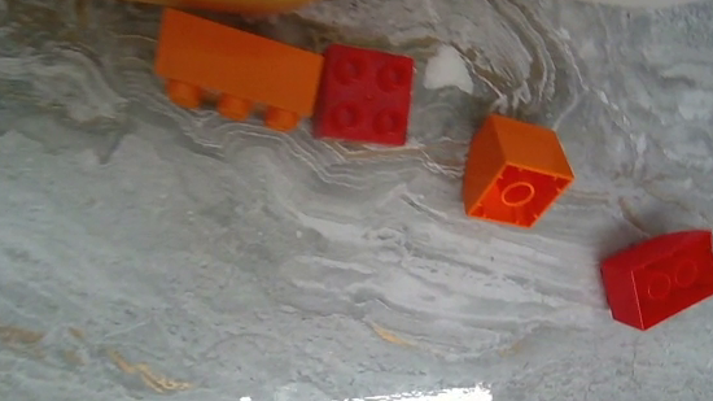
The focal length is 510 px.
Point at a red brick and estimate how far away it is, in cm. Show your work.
Location: (364, 94)
Endpoints: (357, 141), (371, 50)
Size in the image = √((371 − 357)² + (141 − 50)²) = 92 px
Real size ≈ 3.2 cm
Depth = focal length × real size ÷ size in the image = 510 × 3.2 ÷ 92 = 17.7 cm
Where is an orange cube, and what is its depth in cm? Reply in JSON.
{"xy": [516, 181], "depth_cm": 19.8}
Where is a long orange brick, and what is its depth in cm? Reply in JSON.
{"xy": [237, 68], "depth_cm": 15.4}
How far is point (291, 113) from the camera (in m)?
0.164
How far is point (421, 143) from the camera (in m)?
0.208
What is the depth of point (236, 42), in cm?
15.2
